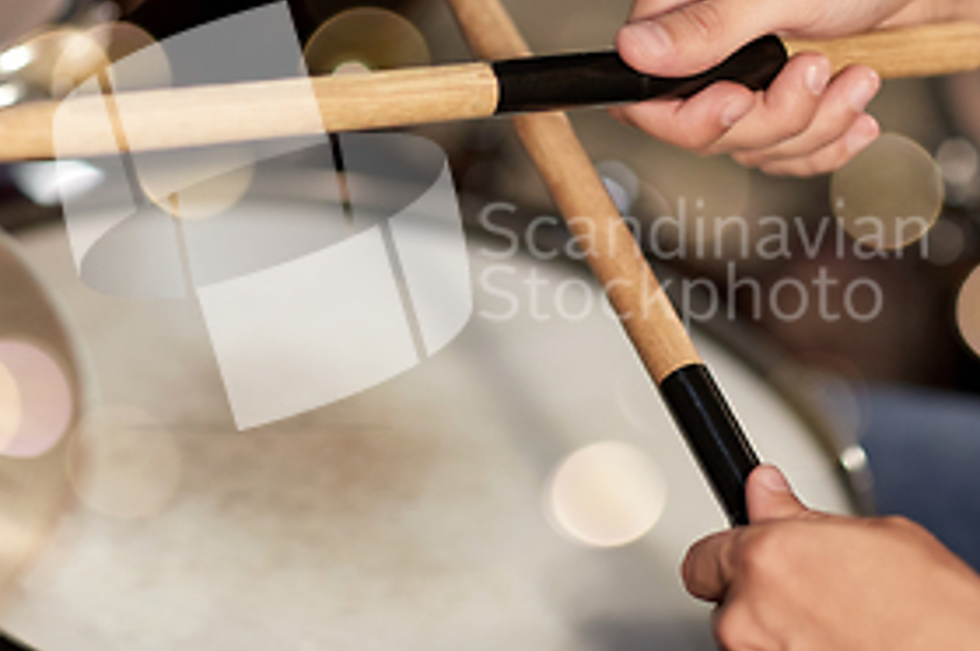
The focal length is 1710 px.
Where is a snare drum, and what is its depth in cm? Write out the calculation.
Pixel: (386, 554)
Opposite edges: (1, 610), (855, 505)
Size in pixels = √((855 - 1)² + (610 - 505)²) = 860 px
Physical size ≈ 33.5 cm
Depth = focal length · physical size / size in pixels = 1710 · 33.5 / 860 = 66.6 cm
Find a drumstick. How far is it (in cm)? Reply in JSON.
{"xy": [306, 110], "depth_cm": 55.5}
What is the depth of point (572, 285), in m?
0.857
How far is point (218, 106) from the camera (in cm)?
54.1
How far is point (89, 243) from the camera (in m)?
0.817
